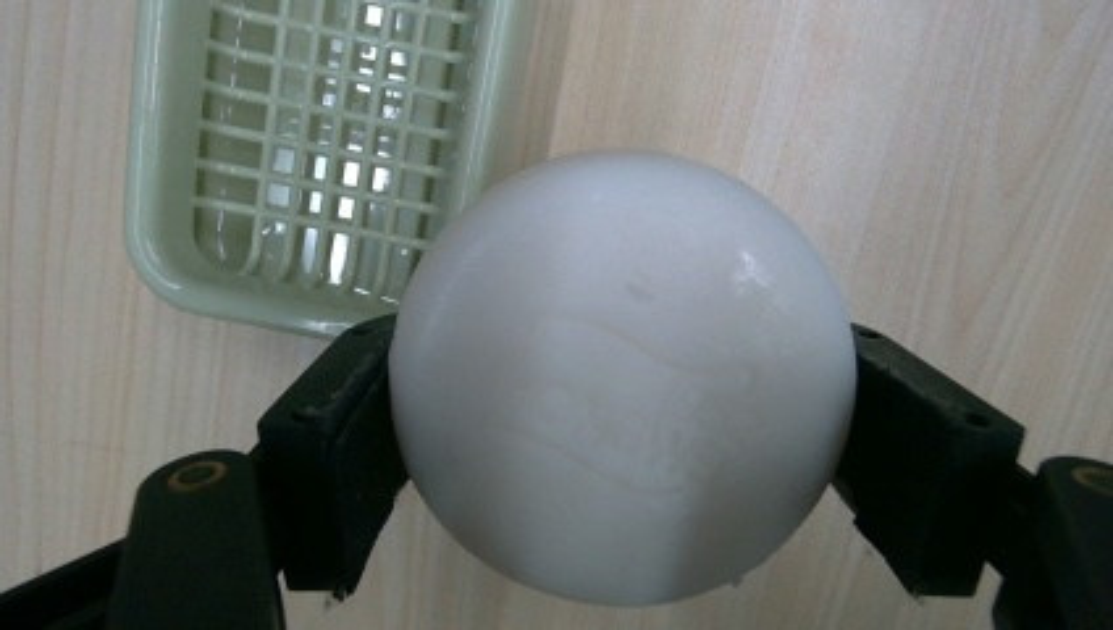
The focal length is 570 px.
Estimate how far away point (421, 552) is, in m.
0.186
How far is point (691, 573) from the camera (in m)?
0.076
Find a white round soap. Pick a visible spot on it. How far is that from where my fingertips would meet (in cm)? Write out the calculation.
Where the fingertips would meet: at (605, 353), depth ≈ 11.4 cm
White round soap: at (623, 347), depth ≈ 7.0 cm
Forward = object depth − fingertip depth = 7.0 − 11.4 = -4.4 cm
Right of the fingertips ≈ -0.1 cm
Down from the fingertips ≈ -0.4 cm
Total distance = √(forward² + right² + down²) = √((-4.4)² + (-0.1)² + (-0.4)²) = 4.4 cm
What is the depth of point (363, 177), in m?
0.151
